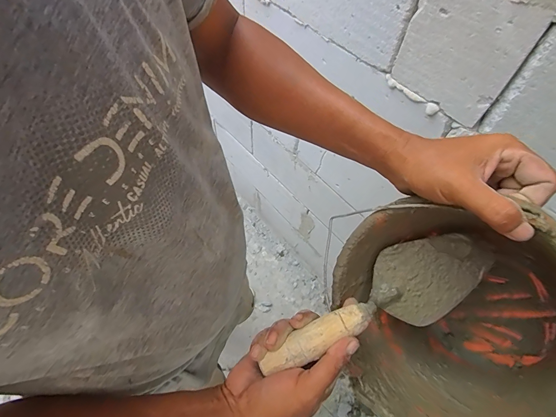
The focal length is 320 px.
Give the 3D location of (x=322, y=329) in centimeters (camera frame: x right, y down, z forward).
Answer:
(4.5, 12.2, 32.6)

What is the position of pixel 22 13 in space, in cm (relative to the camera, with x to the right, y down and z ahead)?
(-11.3, -8.6, 14.2)

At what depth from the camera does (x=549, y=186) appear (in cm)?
26.1

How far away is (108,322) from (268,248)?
1.24 meters

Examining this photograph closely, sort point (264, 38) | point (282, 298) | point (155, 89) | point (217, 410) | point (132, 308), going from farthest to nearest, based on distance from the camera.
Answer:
1. point (282, 298)
2. point (264, 38)
3. point (217, 410)
4. point (132, 308)
5. point (155, 89)

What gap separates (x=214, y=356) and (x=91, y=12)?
1.510ft

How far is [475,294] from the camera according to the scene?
0.41 meters

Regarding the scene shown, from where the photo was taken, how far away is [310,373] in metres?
0.30

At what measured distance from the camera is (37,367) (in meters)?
0.24

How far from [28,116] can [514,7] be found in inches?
20.81

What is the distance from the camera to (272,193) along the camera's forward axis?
1.30m

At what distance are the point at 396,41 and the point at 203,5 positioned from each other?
0.39 m

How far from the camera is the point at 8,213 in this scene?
156 millimetres

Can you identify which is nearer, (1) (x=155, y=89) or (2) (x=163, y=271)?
(1) (x=155, y=89)

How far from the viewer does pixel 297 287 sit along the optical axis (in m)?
1.41

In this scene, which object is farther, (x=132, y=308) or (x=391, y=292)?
(x=391, y=292)

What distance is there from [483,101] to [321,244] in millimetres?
784

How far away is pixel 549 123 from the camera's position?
0.44 metres

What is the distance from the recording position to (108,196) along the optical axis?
21.1cm

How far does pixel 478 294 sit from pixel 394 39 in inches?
16.89

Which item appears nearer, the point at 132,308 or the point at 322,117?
the point at 132,308

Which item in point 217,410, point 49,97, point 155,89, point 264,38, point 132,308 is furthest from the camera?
point 264,38

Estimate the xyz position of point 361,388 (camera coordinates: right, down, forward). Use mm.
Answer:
(90, 193, 345)
